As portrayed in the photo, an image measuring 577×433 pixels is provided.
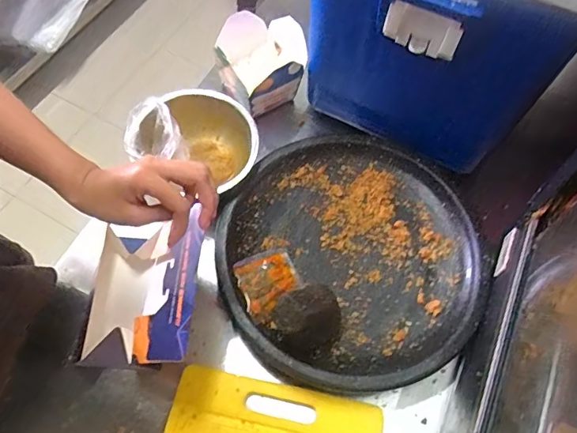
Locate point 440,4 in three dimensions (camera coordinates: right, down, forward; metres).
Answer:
(0.149, -0.208, 0.461)

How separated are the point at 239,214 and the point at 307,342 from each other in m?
0.188

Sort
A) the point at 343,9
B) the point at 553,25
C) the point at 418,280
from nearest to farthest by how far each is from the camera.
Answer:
the point at 553,25 → the point at 343,9 → the point at 418,280

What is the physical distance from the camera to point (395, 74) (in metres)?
0.571

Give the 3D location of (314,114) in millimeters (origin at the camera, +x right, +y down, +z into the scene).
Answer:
(40, -159, 736)

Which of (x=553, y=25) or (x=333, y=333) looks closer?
(x=553, y=25)

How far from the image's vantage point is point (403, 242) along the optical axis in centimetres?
64.0

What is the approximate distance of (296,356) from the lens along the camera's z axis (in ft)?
1.802

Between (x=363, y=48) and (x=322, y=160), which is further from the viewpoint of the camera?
(x=322, y=160)

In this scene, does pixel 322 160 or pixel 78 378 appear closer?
pixel 78 378

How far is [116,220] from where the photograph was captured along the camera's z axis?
1.471 ft

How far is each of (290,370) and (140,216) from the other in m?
0.254

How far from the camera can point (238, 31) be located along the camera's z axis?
742 millimetres

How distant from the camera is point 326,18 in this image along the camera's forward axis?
57.3 cm

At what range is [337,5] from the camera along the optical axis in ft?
1.778

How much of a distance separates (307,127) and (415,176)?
0.194 m

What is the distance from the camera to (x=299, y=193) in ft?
2.161

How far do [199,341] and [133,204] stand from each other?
0.231 metres

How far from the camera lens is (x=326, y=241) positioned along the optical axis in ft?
2.098

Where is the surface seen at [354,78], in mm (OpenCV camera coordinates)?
(87, -183, 621)

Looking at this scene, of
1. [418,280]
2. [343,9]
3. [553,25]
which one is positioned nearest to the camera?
[553,25]

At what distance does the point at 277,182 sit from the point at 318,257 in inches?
4.69

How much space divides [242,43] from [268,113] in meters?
0.123
